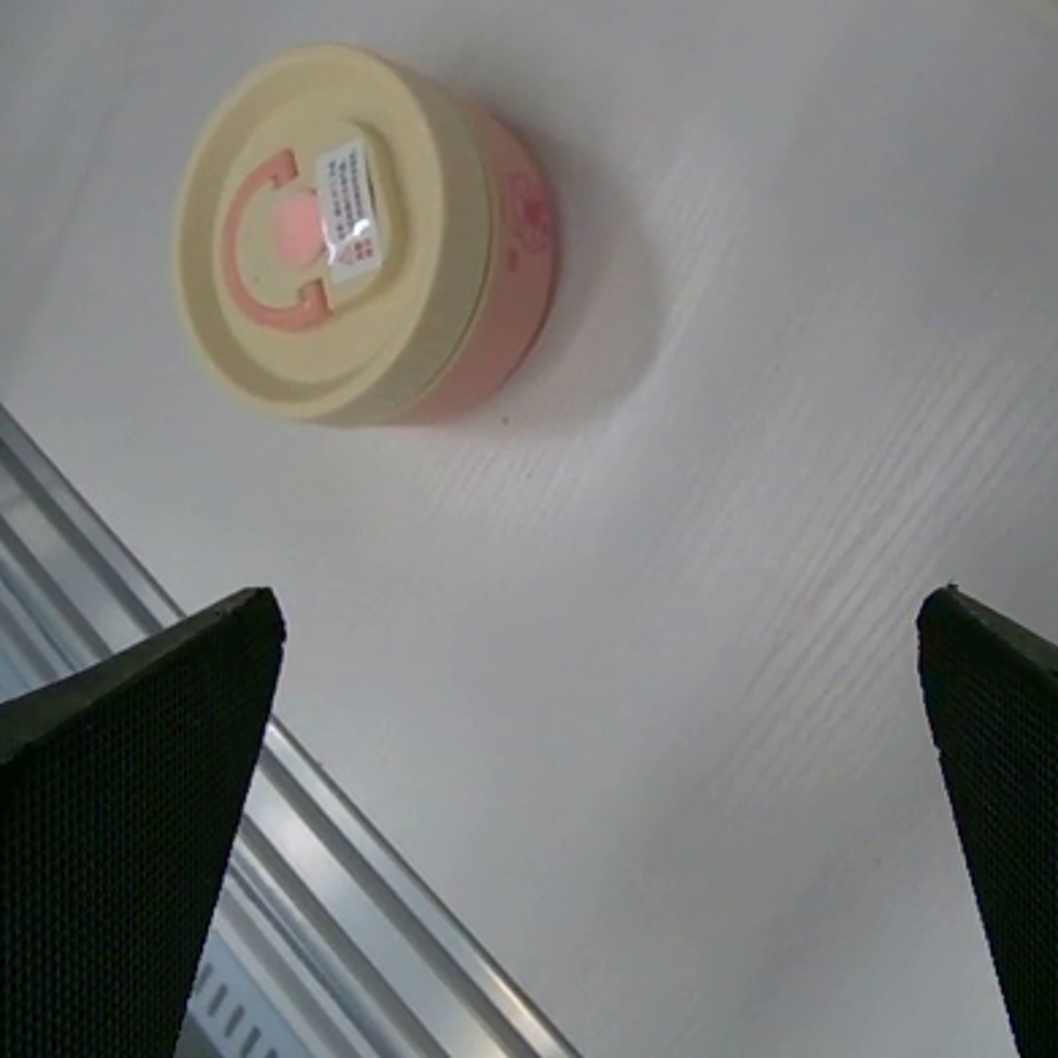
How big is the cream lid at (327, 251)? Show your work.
Actual size ≈ 11.0 cm
Edges: (274, 411), (391, 62)
Apparent size = sqrt((391 - 274)^2 + (411 - 62)^2) = 368 px
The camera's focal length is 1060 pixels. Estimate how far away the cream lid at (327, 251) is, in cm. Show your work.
Depth = focal length * actual size / apparent size = 1060 * 11.0 / 368 = 31.7 cm
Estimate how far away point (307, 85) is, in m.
0.326
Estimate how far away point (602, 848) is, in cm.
34.5
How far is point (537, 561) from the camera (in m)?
0.358
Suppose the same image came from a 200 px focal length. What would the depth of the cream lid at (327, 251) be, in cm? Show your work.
Depth = focal length * actual size / apparent size = 200 * 11.0 / 368 = 6.0 cm
